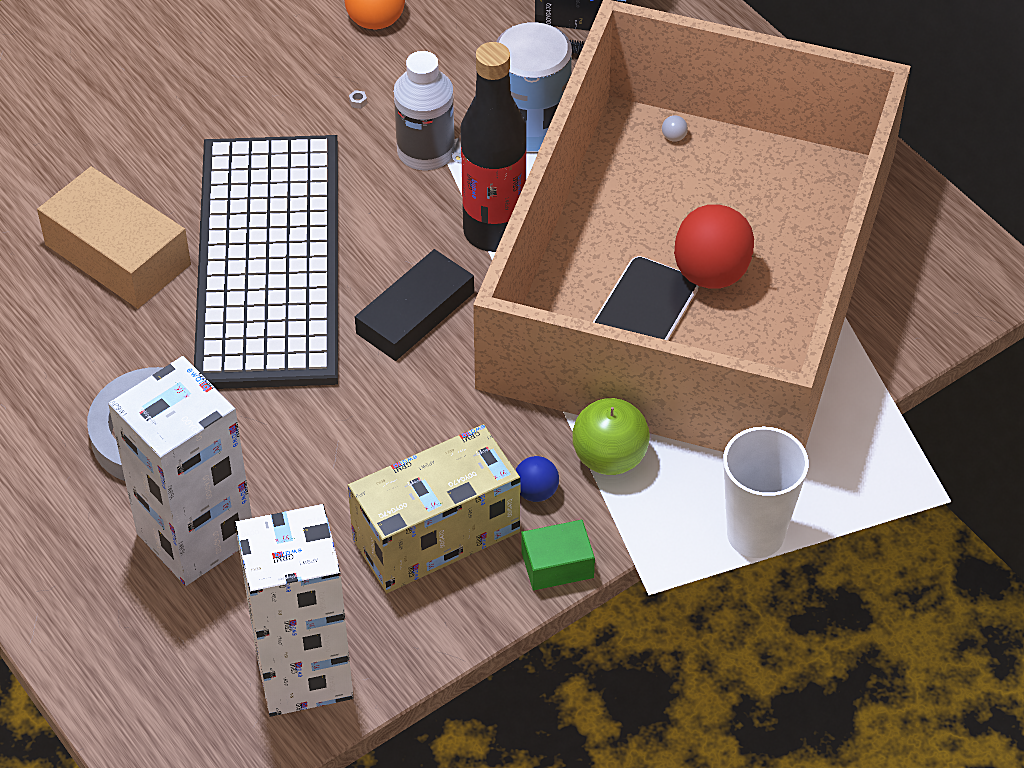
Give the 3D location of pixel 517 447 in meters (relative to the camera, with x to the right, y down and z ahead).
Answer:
(0.005, 0.056, 2.156)

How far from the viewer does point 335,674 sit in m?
1.962

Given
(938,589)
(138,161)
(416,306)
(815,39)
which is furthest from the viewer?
(938,589)

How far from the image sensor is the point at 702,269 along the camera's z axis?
221.0cm

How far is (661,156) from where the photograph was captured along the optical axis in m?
2.366

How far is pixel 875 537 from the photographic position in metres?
2.974

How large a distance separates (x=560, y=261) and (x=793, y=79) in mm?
287

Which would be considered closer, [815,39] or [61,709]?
[61,709]

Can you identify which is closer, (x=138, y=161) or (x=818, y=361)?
(x=818, y=361)

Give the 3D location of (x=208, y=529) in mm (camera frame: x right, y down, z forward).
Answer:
(-254, 122, 2034)

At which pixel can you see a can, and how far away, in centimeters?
(537, 74), 228.7 centimeters

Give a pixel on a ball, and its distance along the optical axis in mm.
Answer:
(537, 478), 2091 mm

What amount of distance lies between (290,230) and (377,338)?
0.156 metres

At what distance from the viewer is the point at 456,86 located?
2430 mm

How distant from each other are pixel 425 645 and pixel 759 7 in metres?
1.073

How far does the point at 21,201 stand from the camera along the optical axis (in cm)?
233.6

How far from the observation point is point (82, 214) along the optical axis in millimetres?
2255

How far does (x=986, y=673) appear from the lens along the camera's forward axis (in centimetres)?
285.6

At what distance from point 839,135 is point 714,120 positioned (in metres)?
0.125
